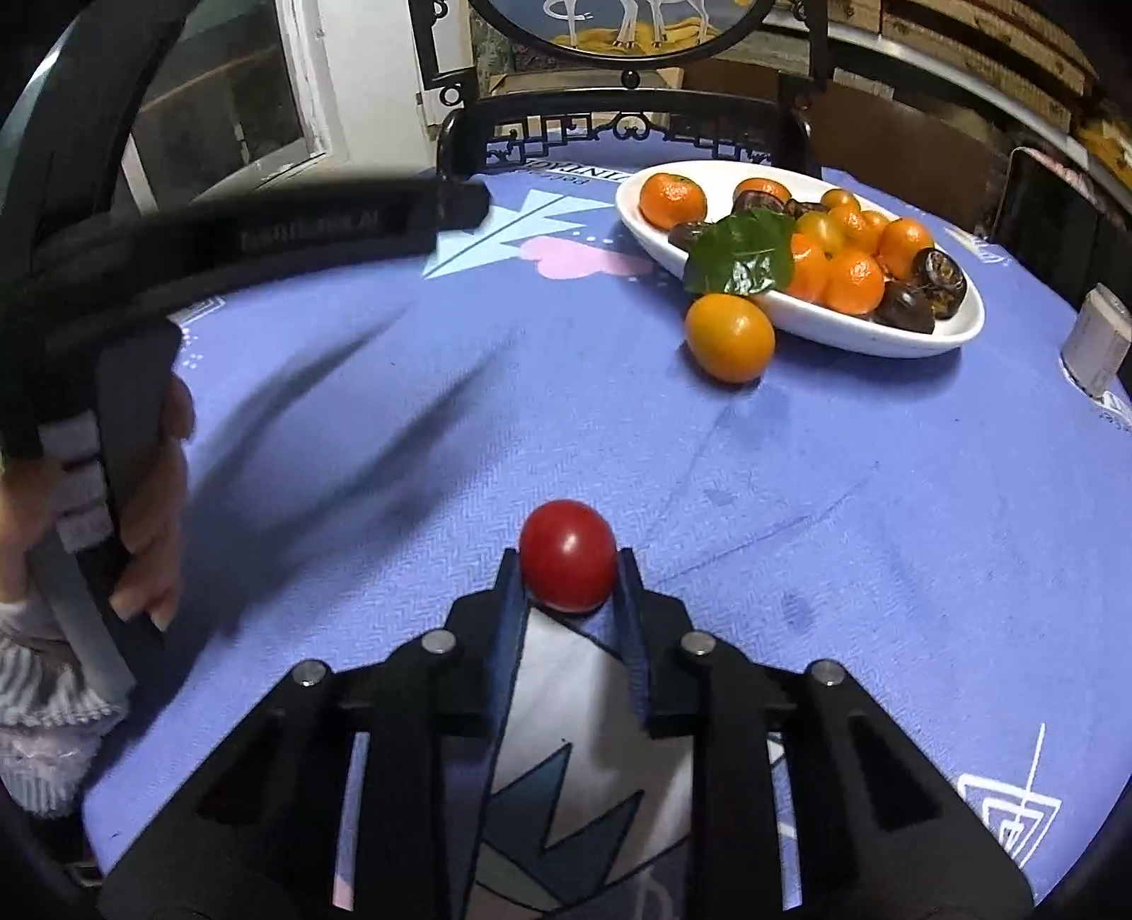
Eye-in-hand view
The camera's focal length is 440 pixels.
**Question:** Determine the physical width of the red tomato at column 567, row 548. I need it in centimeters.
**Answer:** I'd estimate 2.6 centimeters.

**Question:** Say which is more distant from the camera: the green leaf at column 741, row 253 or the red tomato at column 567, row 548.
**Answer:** Farther: the green leaf

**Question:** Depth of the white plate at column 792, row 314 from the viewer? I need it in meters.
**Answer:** Its depth is about 0.158 meters.

